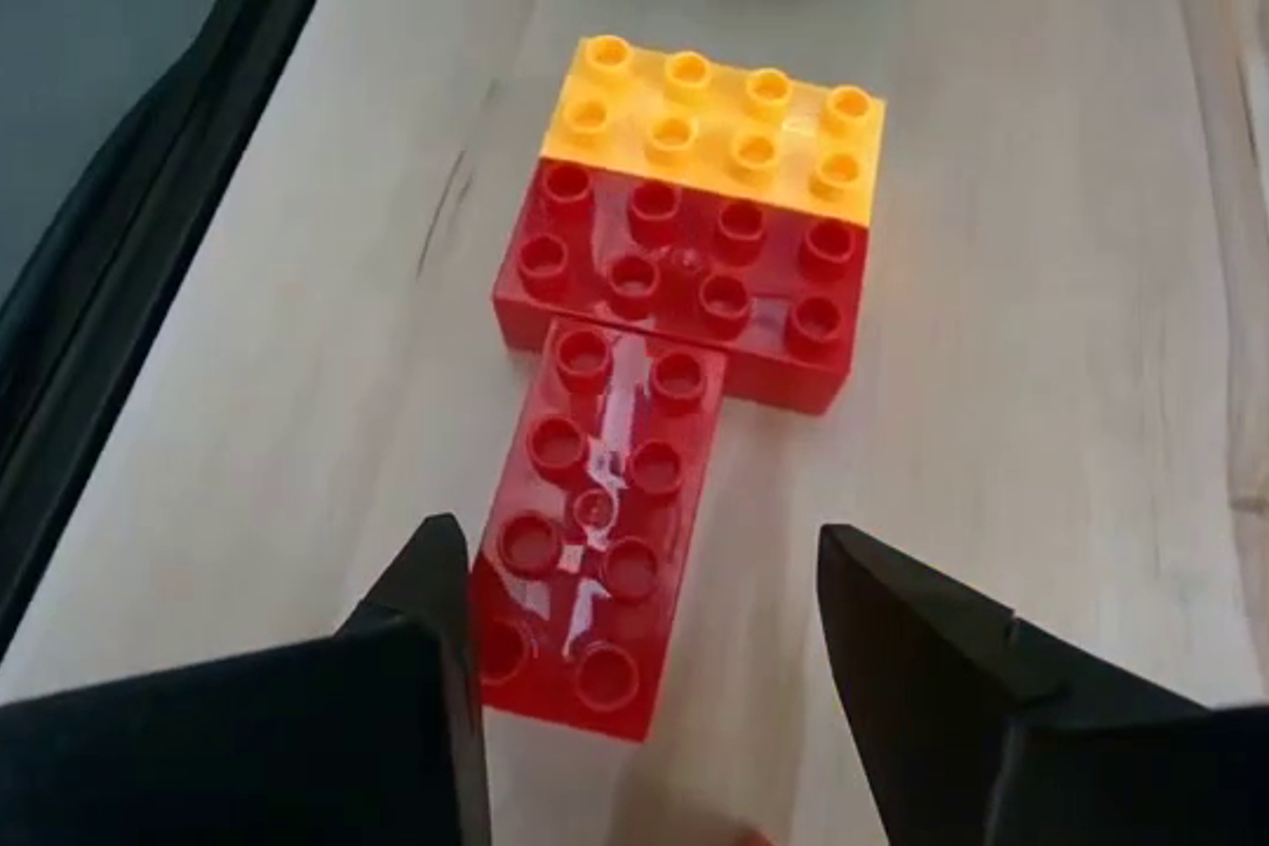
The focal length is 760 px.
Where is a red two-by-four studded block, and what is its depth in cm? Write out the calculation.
Position in the image: (579, 567)
Edge pixels: (546, 718), (629, 332)
Apparent size = sqrt((629 - 546)^2 + (718 - 332)^2) = 395 px
Actual size ≈ 5.9 cm
Depth = focal length * actual size / apparent size = 760 * 5.9 / 395 = 11.4 cm
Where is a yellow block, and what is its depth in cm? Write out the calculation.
Position in the image: (762, 137)
Edge pixels: (562, 91), (877, 160)
Apparent size = sqrt((877 - 562)^2 + (160 - 91)^2) = 322 px
Actual size ≈ 5.8 cm
Depth = focal length * actual size / apparent size = 760 * 5.8 / 322 = 13.7 cm
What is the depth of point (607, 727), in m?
0.10
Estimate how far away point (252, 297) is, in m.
0.14
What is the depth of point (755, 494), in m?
0.14
